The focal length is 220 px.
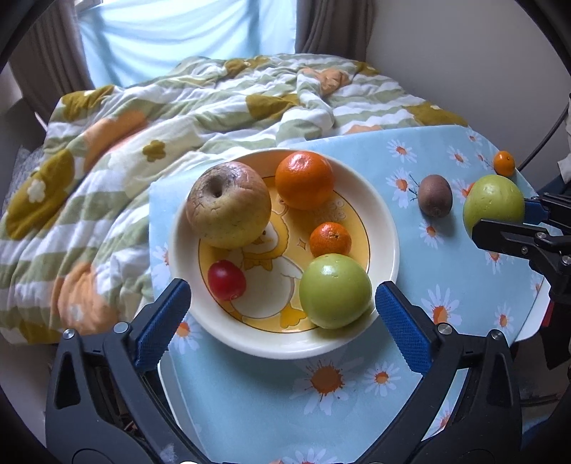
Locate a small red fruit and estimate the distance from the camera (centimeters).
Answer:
(226, 280), 15.9 centimeters

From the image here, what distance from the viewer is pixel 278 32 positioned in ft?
3.429

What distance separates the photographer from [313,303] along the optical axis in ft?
0.447

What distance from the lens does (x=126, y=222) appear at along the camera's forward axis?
0.415m

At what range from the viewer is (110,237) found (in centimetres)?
39.9

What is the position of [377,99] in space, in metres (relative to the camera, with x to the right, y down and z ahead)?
(0.375, -0.481, 0.736)

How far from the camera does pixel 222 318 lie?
0.152m

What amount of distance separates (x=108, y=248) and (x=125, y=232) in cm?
7.2

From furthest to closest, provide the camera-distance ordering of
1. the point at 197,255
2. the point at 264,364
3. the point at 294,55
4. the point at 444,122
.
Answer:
1. the point at 294,55
2. the point at 444,122
3. the point at 197,255
4. the point at 264,364

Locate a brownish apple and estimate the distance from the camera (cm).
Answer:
(228, 205), 15.1 cm

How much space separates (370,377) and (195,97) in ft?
2.772

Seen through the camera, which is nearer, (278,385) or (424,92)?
(278,385)

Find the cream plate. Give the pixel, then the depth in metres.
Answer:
[384,228], 0.188 metres

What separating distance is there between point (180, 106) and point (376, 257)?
29.47 inches

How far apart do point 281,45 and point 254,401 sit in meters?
1.642

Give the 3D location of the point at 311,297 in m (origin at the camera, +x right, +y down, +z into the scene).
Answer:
(0.018, 0.052, 0.137)

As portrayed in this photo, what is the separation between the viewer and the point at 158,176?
0.498 meters

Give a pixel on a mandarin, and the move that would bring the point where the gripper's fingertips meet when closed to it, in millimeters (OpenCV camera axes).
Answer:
[329,239], offset (37, -18, 43)

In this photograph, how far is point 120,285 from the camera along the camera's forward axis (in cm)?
34.0

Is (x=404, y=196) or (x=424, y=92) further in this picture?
(x=424, y=92)

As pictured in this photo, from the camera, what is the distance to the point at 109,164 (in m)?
0.440

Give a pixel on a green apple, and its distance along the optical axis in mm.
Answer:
[334,291], 132 mm
